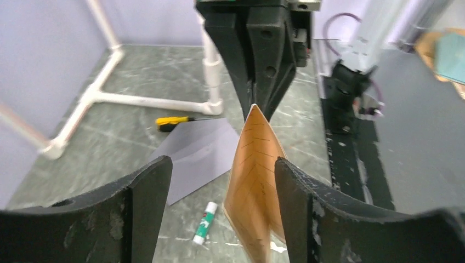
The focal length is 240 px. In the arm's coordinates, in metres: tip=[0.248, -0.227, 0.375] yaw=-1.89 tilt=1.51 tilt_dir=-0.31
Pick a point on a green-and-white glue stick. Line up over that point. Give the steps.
Green-and-white glue stick: pixel (209, 215)
Spot straight below the gripper: (241, 254)
Error right in the picture: about -0.062 m
Error up in the picture: about 0.068 m
Picture right, in the arm's axes = (cos(yaw), sin(yaw)) = (cos(-1.89), sin(-1.89)) = (-0.314, -0.949)
Picture up, in the arm's axes = (-sin(yaw), cos(yaw)) = (0.949, -0.314)
Move = error right * picture right + error up * picture up = -0.062 * (-0.314, -0.949) + 0.068 * (0.949, -0.314) = (0.084, 0.037) m
Target = tip + move = (0.248, -0.227) + (0.084, 0.037) = (0.332, -0.190) m
Distance to move = sqrt(0.084^2 + 0.037^2) = 0.092 m
Already lined up (within 0.02 m)? 0.092 >= 0.02, so no
